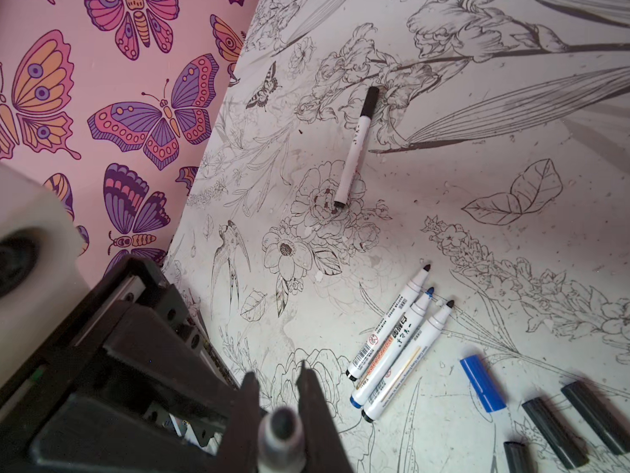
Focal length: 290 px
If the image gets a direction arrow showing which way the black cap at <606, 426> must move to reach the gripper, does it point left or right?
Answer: left
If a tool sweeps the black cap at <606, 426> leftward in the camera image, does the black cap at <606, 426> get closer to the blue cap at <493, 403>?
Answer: yes
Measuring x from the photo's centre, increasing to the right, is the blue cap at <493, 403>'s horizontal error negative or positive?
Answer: positive
